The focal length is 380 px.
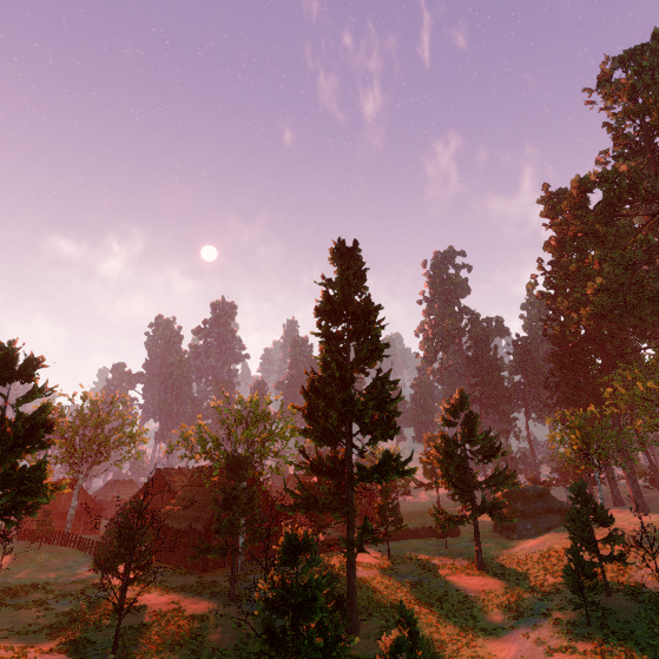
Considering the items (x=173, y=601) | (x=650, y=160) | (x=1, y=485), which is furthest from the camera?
(x=650, y=160)

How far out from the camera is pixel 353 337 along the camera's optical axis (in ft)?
82.3

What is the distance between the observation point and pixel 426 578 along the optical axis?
91.7 feet

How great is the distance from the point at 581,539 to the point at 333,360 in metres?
18.3

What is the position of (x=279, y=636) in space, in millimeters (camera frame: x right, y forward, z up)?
(-1617, 12519, -10270)

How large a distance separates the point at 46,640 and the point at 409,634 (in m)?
17.4

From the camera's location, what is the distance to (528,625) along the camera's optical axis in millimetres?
19959

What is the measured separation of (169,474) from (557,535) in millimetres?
43717

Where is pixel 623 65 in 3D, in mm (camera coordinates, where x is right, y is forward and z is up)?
(38549, 48256, 34448)

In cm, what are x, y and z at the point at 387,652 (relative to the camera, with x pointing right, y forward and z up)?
(132, 831, -728)

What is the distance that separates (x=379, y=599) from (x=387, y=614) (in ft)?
6.48

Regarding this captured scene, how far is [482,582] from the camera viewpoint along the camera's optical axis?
87.8 feet

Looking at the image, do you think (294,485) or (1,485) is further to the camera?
(294,485)

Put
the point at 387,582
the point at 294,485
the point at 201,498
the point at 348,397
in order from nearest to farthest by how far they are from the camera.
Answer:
the point at 348,397 → the point at 387,582 → the point at 201,498 → the point at 294,485

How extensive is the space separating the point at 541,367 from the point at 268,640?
7099cm

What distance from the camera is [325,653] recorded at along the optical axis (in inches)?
452

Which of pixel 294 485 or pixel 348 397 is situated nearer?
pixel 348 397

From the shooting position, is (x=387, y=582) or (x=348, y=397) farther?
(x=387, y=582)

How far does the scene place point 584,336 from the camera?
52.3 meters

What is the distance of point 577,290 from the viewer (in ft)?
153

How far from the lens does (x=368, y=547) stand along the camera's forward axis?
120ft

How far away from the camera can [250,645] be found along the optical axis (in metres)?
19.0

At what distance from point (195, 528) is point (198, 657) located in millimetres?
15375
